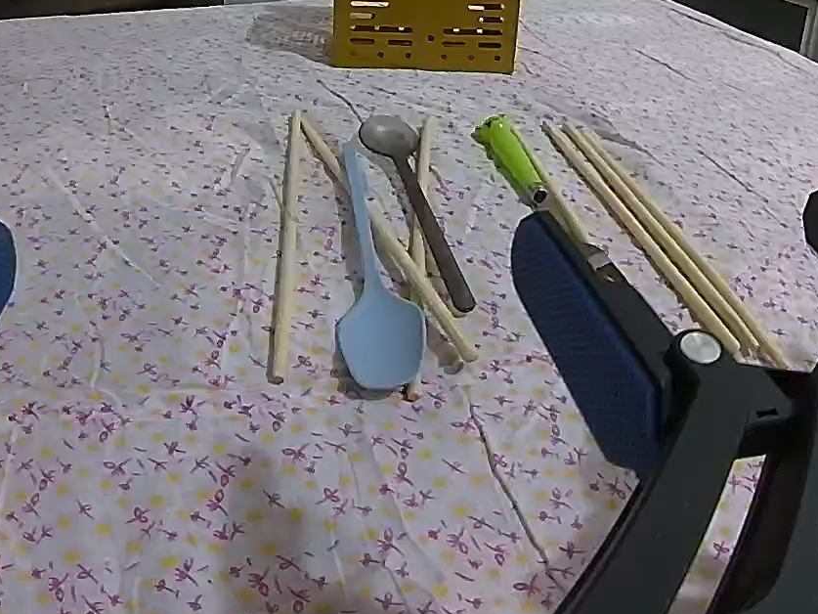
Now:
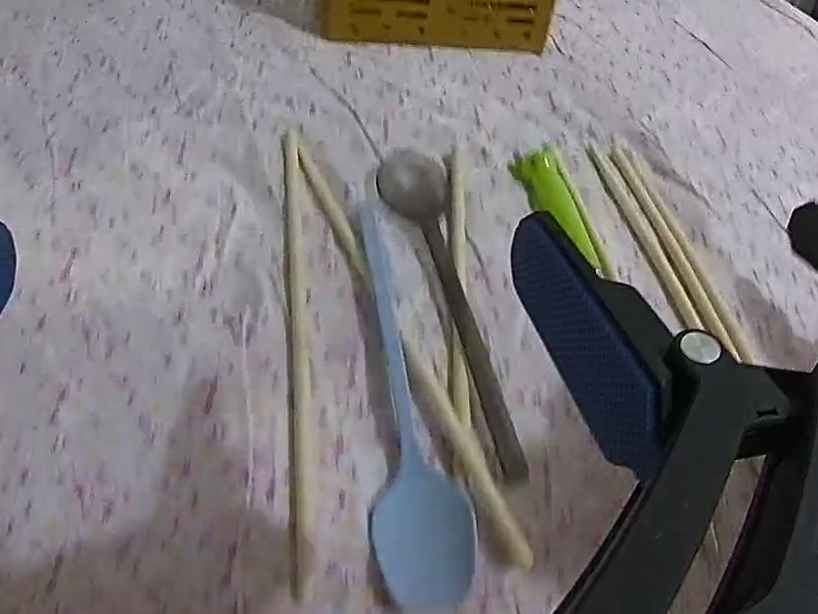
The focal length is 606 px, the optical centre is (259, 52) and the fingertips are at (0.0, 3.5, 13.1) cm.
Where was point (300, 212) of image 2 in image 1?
[299, 154]
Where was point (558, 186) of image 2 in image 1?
[511, 142]
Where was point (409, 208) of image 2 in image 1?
[384, 148]
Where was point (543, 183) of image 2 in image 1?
[498, 140]
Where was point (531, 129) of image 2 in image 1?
[494, 114]
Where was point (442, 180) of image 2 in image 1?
[412, 134]
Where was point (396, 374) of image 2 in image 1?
[364, 238]
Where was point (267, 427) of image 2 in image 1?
[259, 267]
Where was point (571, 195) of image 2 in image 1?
[523, 149]
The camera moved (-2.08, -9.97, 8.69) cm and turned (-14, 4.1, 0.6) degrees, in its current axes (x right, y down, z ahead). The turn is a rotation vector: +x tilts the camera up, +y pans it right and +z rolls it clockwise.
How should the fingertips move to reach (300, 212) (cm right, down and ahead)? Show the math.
Match in image 1: (299, 154)
Lens distortion: small
Without the rotation = (299, 154) rotated by (14, -4.1, -0.6) degrees = (255, 5)
Shift in y = 5 - 212 = -207 px
Pixels from centre = 5 - 52 = -47 px
Depth = (focal length × move down - pixels from centre × move ahead) / shift = (606 × (-9.97) - (-47) × 8.69) / (-207) = (-6041.82 - (-408.43)) / (-207) = -5633.39 / (-207) = 27.2 cm
Right of the camera ≈ 1.9 cm
Down from the camera ≈ 7.4 cm
Offset = (right, down, depth) - fingertips = (1.9, 7.4, 27.2) - (0.0, 3.5, 13.1) = (1.9, 3.9, 14.1) cm
If I closed now, would that point be between the fingertips? no
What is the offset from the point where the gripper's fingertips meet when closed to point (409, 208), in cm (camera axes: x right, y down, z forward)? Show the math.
Match in image 1: (384, 148)
Lens distortion: small
Without the rotation = (384, 148) rotated by (14, -4.1, -0.6) degrees = (339, -2)
Shift in y = -2 - 208 = -210 px
Pixels from centre = -2 - 52 = -54 px
Depth = (focal length × move down - pixels from centre × move ahead) / shift = (606 × (-9.97) - (-54) × 8.69) / (-210) = (-6041.82 - (-469.26)) / (-210) = -5572.56 / (-210) = 26.5 cm
Right of the camera ≈ 6.9 cm
Down from the camera ≈ 7.2 cm
Offset = (right, down, depth) - fingertips = (6.9, 7.2, 26.5) - (0.0, 3.5, 13.1) = (6.9, 3.7, 13.4) cm
If I closed now, would that point be between the fingertips? no
